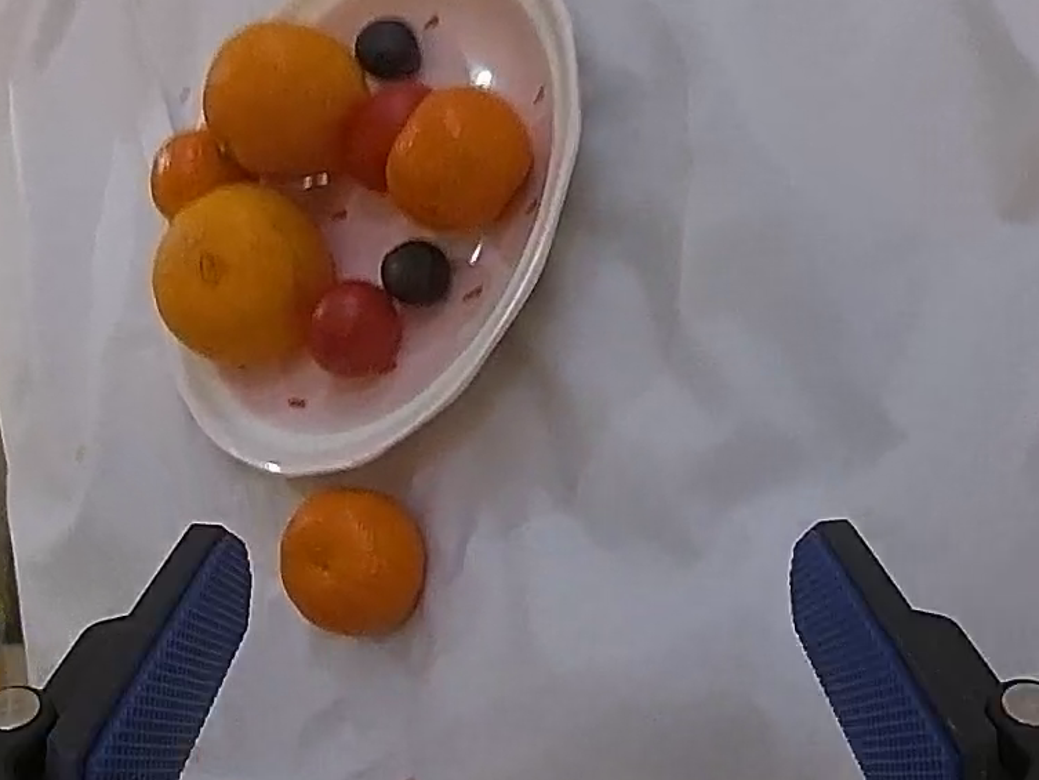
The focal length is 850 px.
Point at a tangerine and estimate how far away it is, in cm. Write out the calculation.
Pixel: (280, 87)
Endpoints: (253, 173), (308, 27)
Span in the image = √((308 - 253)² + (173 - 27)²) = 156 px
Real span ≈ 5.4 cm
Depth = focal length · real span / span in the image = 850 · 5.4 / 156 = 29.4 cm
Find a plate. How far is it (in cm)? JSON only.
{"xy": [487, 18], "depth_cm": 27.8}
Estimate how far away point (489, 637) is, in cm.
22.1
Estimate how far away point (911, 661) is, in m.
0.081
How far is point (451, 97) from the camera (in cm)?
24.4
